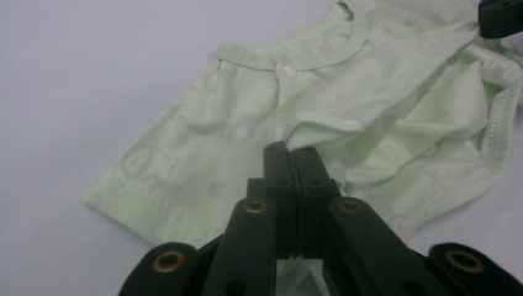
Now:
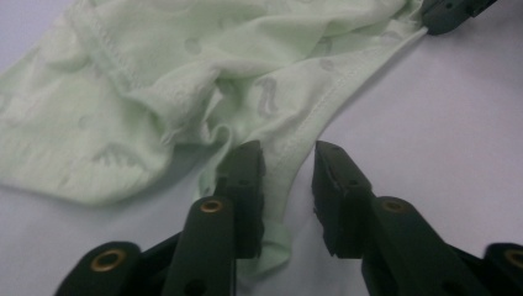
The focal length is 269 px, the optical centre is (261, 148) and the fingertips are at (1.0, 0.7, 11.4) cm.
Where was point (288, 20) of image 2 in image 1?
[411, 124]
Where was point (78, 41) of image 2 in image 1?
[213, 106]
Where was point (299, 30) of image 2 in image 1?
[418, 135]
